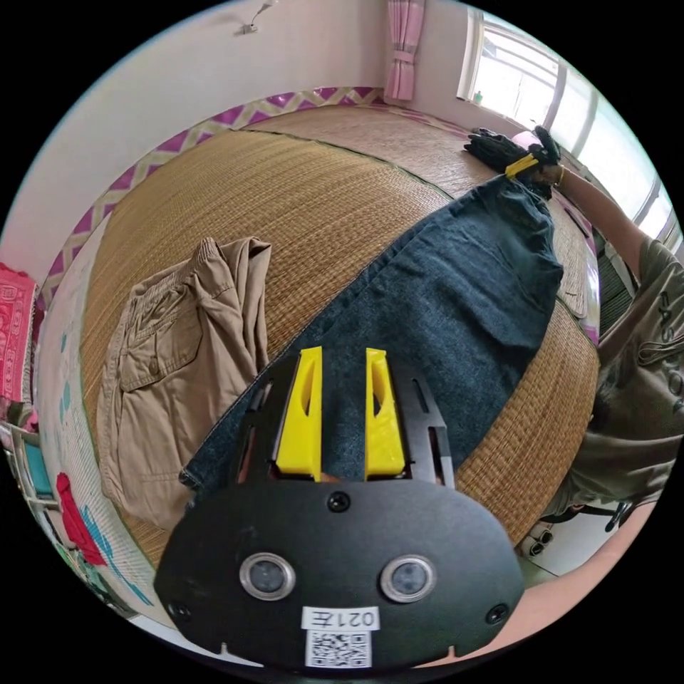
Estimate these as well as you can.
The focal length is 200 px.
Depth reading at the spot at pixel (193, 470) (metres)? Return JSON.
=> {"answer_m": 0.169}
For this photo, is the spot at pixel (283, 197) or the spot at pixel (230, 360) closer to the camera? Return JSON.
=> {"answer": "spot at pixel (230, 360)"}
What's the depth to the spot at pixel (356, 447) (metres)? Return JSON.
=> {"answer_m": 0.240}
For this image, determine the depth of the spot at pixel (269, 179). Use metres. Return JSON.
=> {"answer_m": 0.475}
